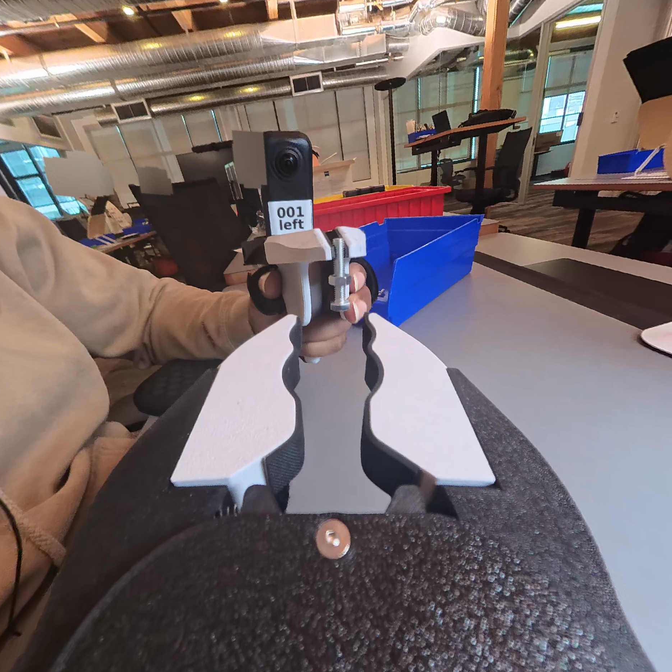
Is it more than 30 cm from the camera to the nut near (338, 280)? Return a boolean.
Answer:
false
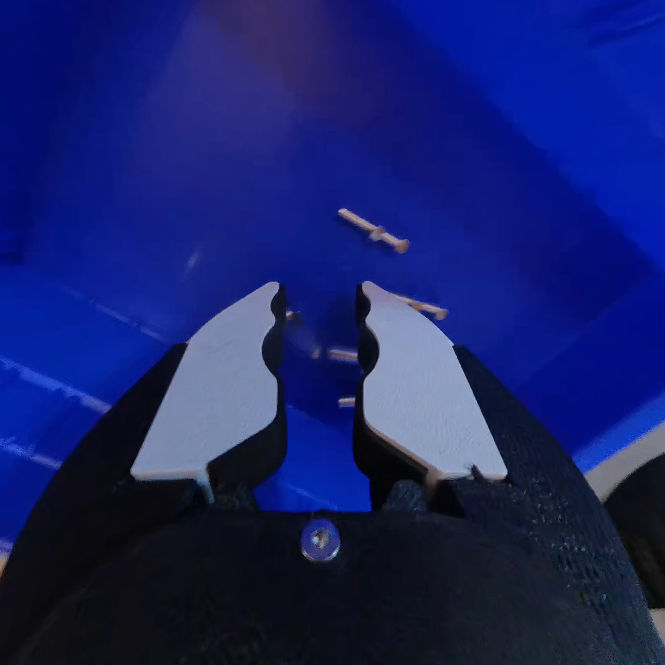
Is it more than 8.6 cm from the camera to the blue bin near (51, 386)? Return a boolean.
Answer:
true
